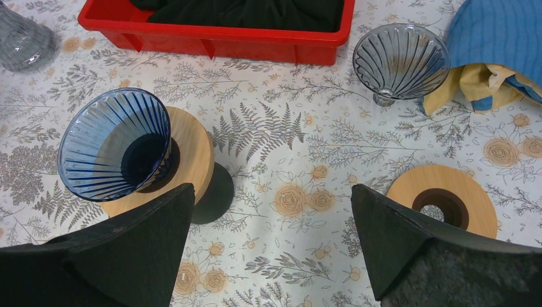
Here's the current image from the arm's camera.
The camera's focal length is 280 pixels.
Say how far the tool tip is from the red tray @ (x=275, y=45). 0.312 metres
